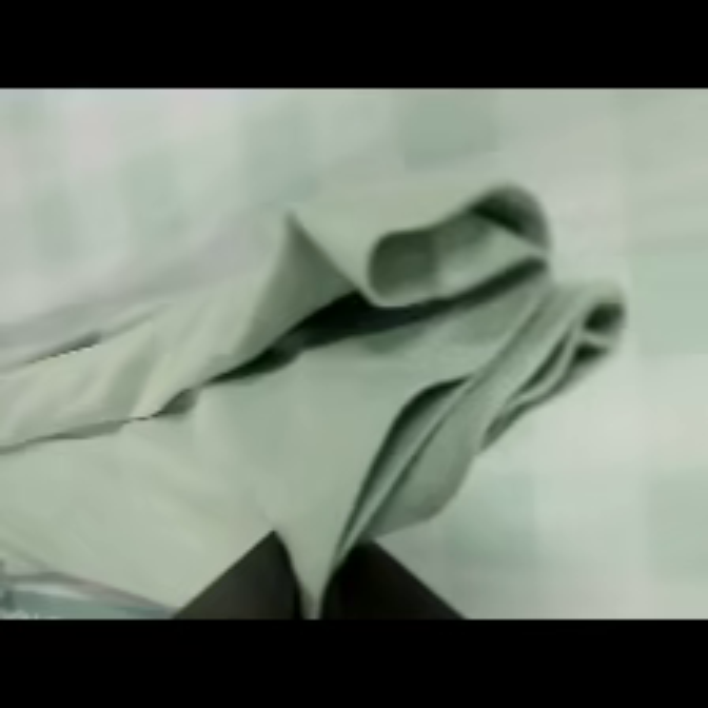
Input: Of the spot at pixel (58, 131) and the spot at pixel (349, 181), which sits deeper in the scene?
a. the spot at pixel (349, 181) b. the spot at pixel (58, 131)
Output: b
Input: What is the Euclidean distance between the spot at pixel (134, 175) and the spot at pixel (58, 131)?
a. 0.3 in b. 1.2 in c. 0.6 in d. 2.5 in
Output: d
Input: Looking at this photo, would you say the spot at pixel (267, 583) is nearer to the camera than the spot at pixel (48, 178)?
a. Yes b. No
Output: a
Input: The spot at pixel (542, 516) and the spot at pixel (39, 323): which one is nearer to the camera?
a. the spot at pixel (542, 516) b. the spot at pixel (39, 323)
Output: a
